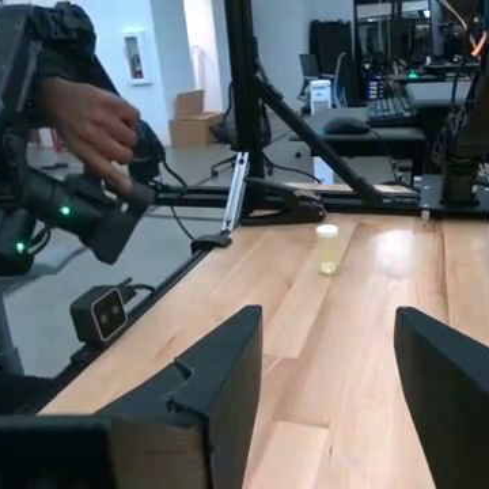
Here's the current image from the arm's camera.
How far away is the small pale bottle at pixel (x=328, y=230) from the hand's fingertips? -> Distance is 448 millimeters.
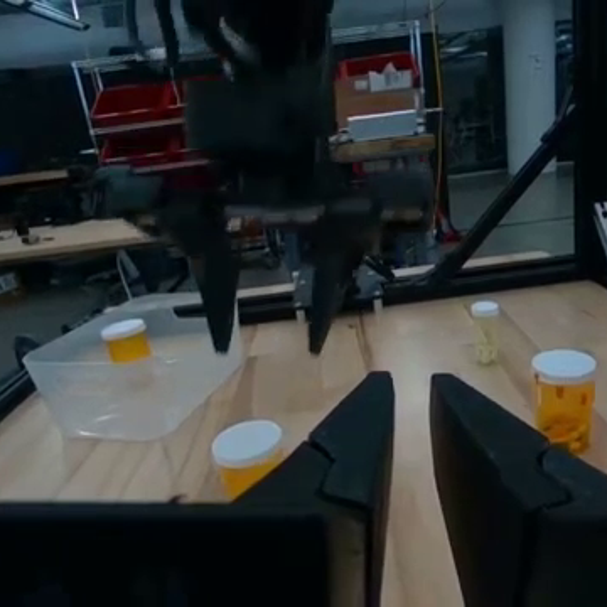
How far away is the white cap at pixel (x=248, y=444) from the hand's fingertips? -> Distance is 262 millimeters.
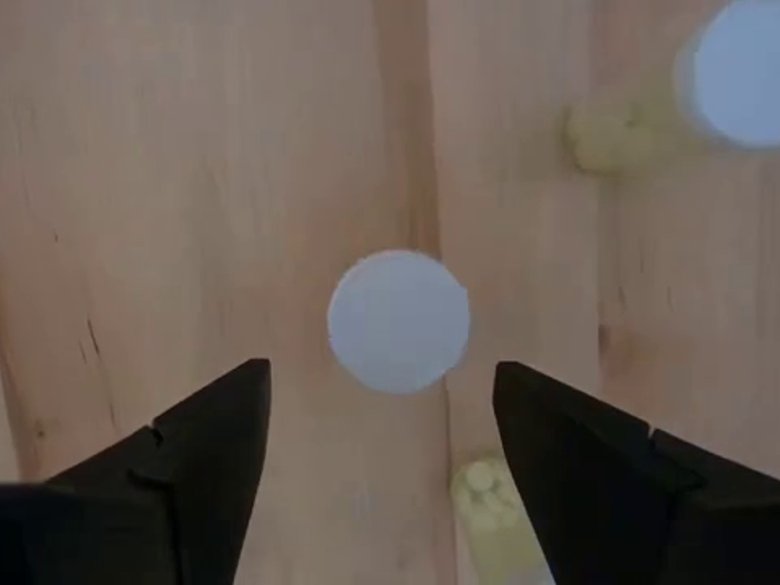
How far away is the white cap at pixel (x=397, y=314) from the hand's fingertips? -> Distance is 17 millimeters.
